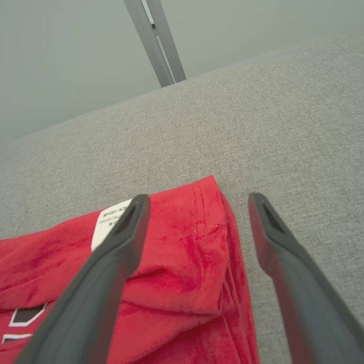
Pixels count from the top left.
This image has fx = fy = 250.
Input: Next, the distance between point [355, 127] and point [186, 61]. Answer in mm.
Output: Just about 546 mm.
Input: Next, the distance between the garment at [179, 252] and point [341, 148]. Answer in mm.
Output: Just about 145 mm.
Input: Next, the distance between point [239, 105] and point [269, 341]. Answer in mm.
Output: Just about 218 mm.
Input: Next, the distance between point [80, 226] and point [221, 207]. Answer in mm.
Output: Just about 96 mm.
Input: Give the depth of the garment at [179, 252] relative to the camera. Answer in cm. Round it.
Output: Roughly 14 cm from the viewpoint.
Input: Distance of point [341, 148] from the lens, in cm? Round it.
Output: About 18 cm.
